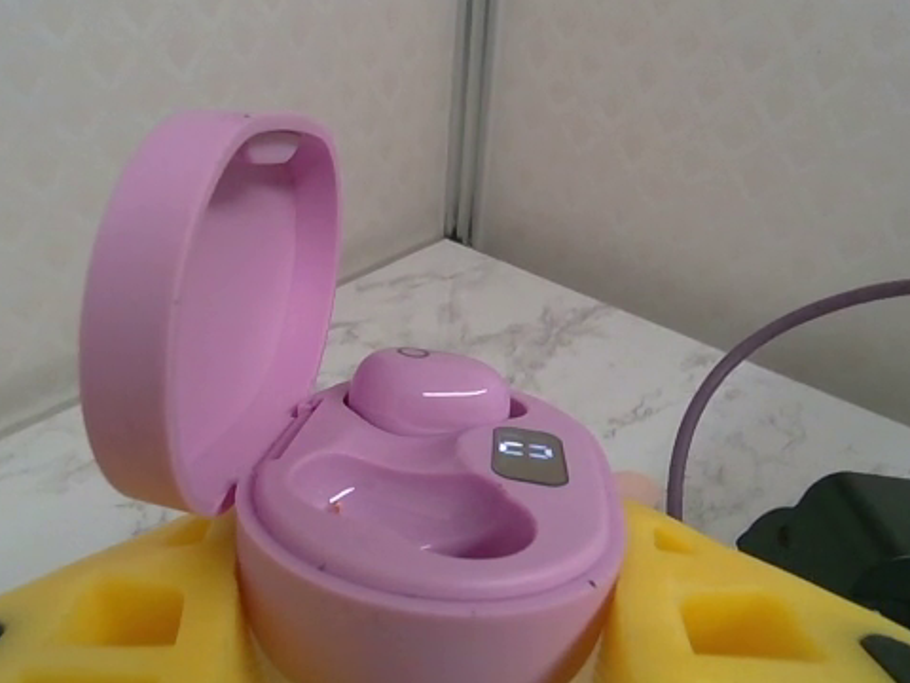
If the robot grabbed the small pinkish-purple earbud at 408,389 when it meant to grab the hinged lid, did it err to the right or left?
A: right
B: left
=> A
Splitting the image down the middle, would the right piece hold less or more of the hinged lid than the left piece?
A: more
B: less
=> B
